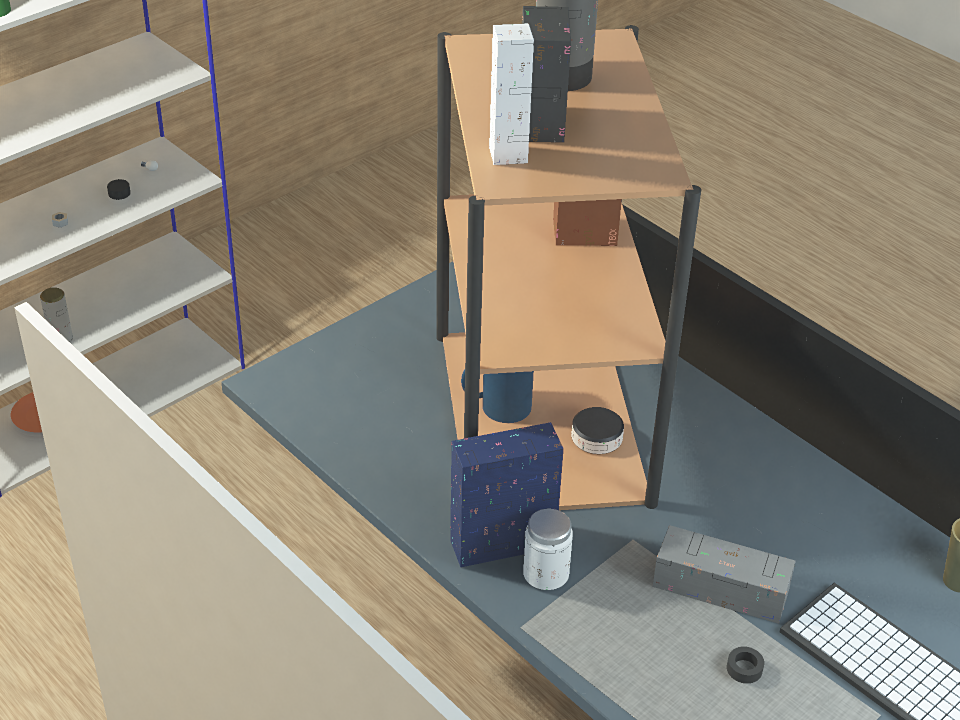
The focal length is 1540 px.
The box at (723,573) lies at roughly 7.4 feet from the camera.
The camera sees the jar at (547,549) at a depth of 7.4 feet.
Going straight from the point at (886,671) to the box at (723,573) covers 0.9 feet.
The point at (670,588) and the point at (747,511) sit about 0.7 feet from each other.
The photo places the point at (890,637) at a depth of 7.4 feet.
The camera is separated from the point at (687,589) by 7.6 feet.
